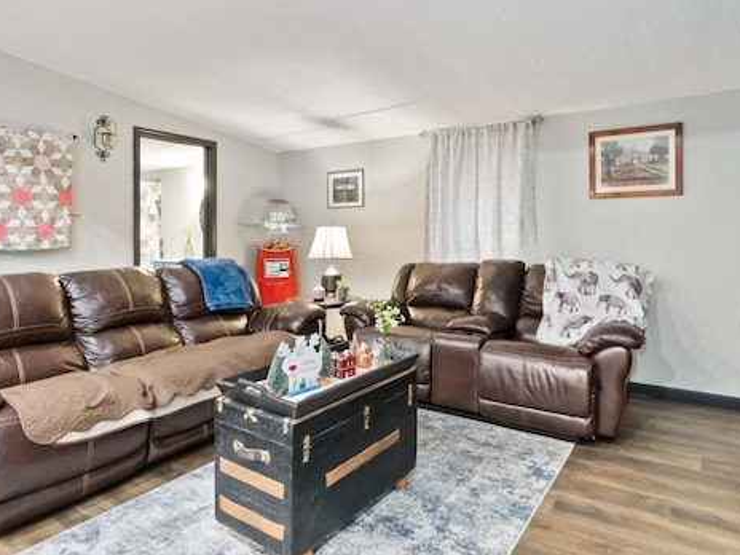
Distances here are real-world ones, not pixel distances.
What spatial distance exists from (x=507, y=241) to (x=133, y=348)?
9.53ft

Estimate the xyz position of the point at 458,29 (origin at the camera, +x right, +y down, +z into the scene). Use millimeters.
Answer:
(498, -1389, 2561)

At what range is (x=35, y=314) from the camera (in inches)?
104

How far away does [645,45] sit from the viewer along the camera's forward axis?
254cm

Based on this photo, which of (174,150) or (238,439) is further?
(174,150)

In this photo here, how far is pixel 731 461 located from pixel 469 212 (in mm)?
2541

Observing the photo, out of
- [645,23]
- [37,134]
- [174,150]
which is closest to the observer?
[645,23]

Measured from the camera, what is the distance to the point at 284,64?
3254mm

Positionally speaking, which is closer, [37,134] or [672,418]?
[672,418]

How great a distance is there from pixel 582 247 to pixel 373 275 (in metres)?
2.11

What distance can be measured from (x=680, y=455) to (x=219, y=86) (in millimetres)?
4010

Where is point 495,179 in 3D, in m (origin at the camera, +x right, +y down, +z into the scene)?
(1.08, -0.85, 3.99)

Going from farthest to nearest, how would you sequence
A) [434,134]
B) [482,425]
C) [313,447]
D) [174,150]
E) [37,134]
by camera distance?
[174,150] → [434,134] → [37,134] → [482,425] → [313,447]

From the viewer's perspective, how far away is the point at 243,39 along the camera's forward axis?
294 cm

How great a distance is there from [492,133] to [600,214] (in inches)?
44.8

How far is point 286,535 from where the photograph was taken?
1.69 meters

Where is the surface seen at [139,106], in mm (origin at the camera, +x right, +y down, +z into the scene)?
(-2064, -1547, 4274)

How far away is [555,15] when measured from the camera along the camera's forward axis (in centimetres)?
233

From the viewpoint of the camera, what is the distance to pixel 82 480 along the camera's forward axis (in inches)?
85.8

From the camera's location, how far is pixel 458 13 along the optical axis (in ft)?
7.91

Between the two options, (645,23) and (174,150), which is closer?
(645,23)

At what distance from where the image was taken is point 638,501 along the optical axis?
6.90 ft

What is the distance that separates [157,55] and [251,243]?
2381 millimetres
